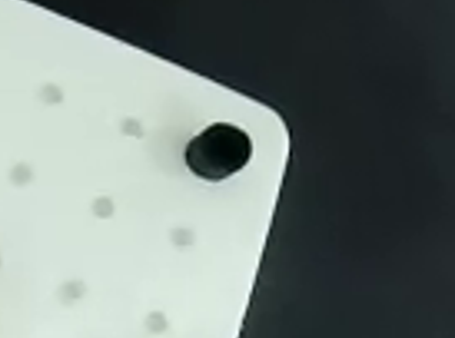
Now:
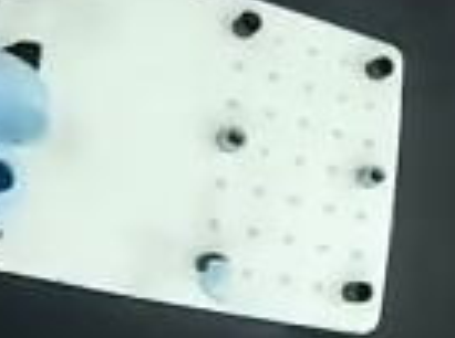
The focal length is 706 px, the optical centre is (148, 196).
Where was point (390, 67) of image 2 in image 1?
[236, 151]
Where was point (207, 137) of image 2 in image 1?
out of view
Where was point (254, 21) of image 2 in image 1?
out of view
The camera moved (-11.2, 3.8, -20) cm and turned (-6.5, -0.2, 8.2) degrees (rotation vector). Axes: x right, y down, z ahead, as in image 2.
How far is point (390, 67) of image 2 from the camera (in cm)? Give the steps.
In image 1: (236, 151)
Lens distortion: too large to triangulate
Depth by eye ≈ 35.7 cm
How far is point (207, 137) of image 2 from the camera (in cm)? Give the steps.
In image 1: out of view, so can't triangulate
Depth by eye ≈ 33.2 cm
